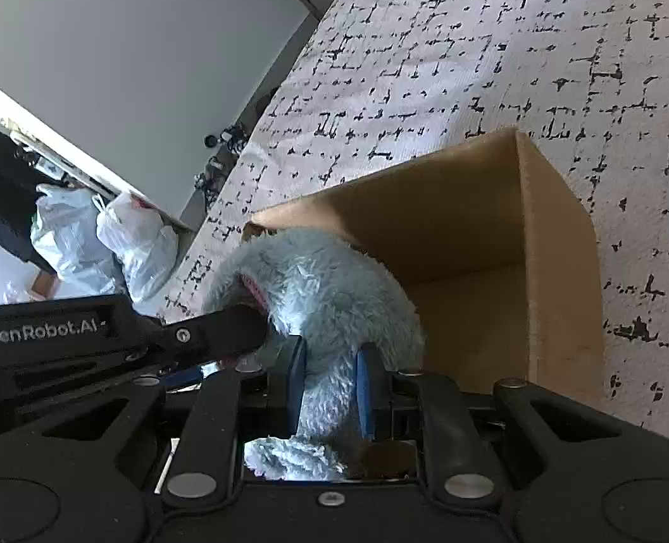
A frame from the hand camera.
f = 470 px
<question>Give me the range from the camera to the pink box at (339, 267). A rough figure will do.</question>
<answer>I don't see a pink box.</answer>
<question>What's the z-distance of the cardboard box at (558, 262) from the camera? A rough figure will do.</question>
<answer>Roughly 14 centimetres from the viewpoint.</answer>
